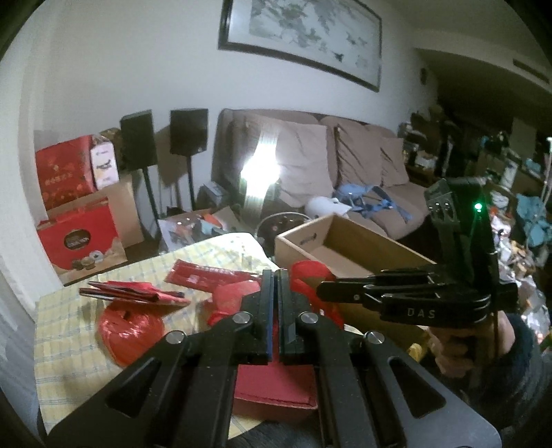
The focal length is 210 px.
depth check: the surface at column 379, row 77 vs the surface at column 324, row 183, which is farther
the surface at column 379, row 77
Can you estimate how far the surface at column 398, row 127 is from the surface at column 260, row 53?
2.18 metres
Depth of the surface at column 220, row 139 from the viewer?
1.14 metres
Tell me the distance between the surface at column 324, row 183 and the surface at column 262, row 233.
0.65 metres
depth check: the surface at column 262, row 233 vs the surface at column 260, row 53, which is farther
the surface at column 260, row 53
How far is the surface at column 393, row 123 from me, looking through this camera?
2.19 metres
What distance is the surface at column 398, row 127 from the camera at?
2.29 metres
